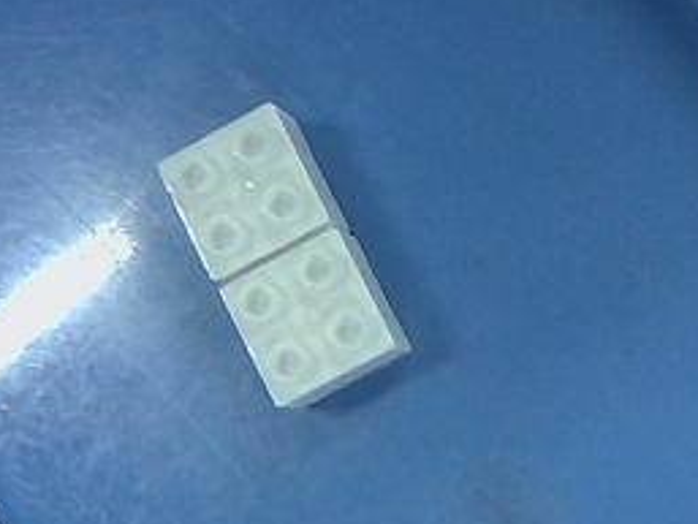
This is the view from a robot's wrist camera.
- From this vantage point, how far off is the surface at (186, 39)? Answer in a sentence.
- The surface at (186, 39) appears at a camera distance of 335 millimetres.
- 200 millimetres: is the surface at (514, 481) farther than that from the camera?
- Yes
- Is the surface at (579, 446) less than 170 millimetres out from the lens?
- No
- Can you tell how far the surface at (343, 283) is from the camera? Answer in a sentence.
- In camera coordinates, the surface at (343, 283) has a depth of 297 millimetres.
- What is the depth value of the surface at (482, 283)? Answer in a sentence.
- The surface at (482, 283) sits 307 millimetres from the camera.
